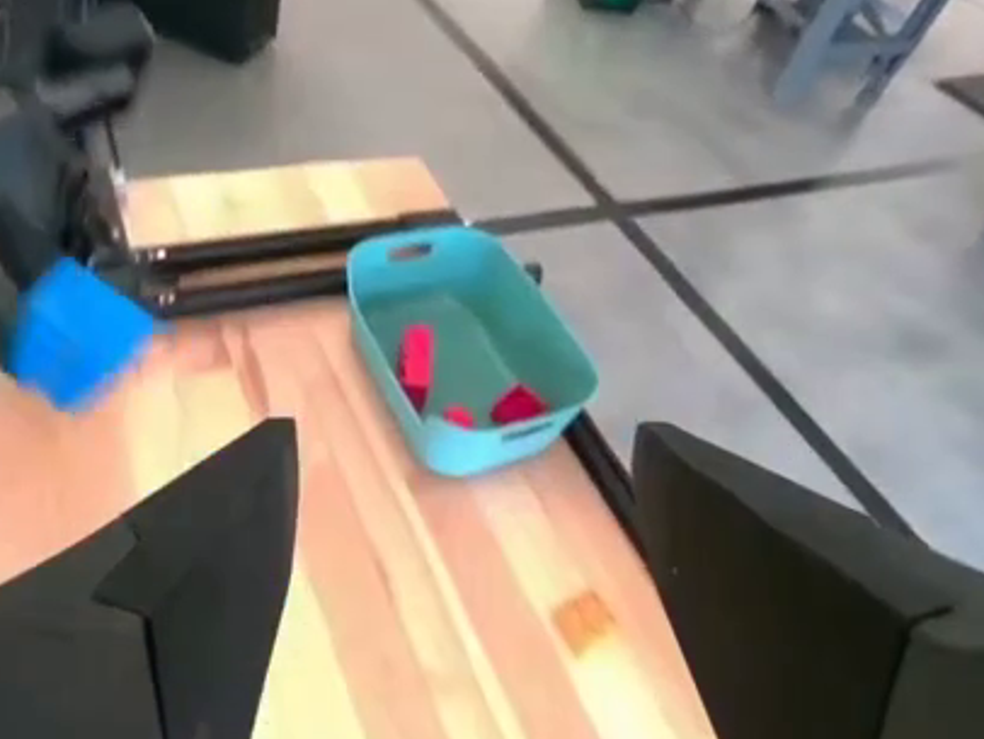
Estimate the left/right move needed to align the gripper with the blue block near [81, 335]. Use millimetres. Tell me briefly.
For the blue block near [81, 335]: 97 mm to the left.

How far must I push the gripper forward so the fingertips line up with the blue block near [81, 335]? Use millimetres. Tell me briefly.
About 115 mm along the axis.

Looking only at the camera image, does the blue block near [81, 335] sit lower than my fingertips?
No.

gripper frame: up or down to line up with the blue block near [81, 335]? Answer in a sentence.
For pointing at the blue block near [81, 335], the required vertical shift in the end effector's frame is down.

